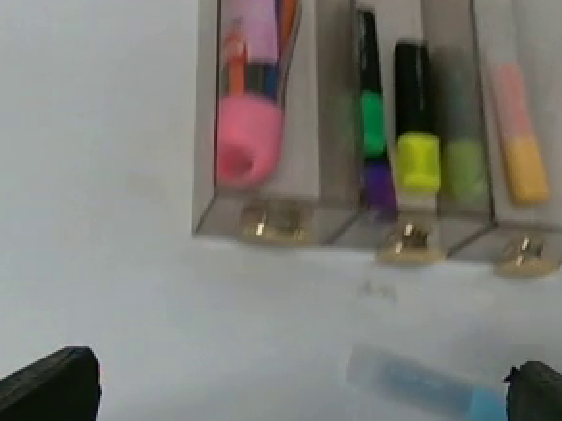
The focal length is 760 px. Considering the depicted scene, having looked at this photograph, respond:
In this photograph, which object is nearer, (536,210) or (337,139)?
(337,139)

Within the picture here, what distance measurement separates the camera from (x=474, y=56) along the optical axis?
1.501 ft

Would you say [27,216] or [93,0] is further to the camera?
[93,0]

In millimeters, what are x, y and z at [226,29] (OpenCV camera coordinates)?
(-30, -100, 437)

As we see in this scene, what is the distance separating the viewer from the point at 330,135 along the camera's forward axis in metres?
0.47

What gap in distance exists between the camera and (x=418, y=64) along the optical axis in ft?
1.64

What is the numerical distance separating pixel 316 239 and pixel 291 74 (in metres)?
0.11

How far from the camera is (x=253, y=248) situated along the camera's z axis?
0.43 meters

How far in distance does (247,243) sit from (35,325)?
0.400 feet

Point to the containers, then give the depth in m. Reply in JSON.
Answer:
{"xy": [332, 50], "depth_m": 0.475}

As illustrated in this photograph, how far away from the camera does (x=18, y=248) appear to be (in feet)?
1.30

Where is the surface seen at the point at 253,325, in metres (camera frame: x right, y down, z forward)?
(-0.015, 0.064, 0.416)

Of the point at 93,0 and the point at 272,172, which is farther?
the point at 93,0

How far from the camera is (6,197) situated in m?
0.40

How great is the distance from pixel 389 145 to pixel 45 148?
206mm

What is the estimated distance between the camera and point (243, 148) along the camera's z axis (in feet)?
1.35

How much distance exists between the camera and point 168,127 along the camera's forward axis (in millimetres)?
445

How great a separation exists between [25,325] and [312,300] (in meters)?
0.15
